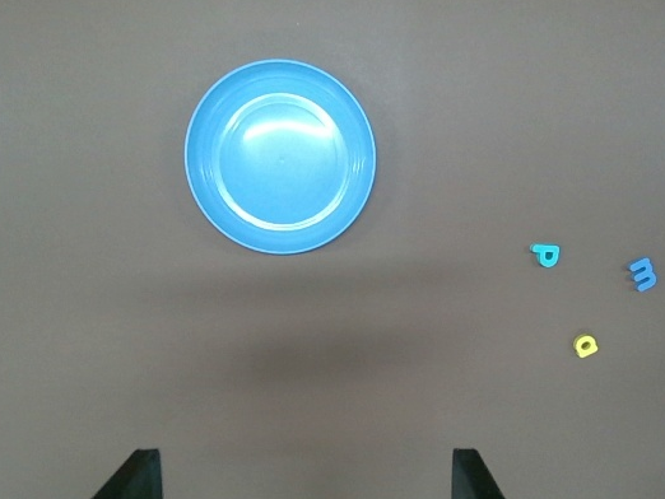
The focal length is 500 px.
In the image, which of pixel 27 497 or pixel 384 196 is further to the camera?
pixel 27 497

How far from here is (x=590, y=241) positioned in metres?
0.565

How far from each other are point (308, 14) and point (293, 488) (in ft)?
1.795

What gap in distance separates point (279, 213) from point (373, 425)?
11.04 inches

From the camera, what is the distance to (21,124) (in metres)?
0.526

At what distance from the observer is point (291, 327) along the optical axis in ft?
1.866

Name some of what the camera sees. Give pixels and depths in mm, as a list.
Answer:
- blue plate (280, 157): 536 mm

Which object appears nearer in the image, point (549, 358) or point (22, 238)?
point (22, 238)

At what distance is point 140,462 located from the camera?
5.37 inches

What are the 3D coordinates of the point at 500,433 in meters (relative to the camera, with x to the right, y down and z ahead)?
(0.208, 0.229, 0.598)

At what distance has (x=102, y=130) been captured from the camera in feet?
1.738

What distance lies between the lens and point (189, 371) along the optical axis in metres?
0.573

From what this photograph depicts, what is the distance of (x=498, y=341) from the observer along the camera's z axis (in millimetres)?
580

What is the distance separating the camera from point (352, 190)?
0.537m

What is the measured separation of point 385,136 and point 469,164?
0.323 feet

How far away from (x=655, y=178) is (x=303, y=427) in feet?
1.640

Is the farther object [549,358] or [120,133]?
[549,358]

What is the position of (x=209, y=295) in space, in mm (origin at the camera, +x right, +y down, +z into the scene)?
(-139, 53, 560)
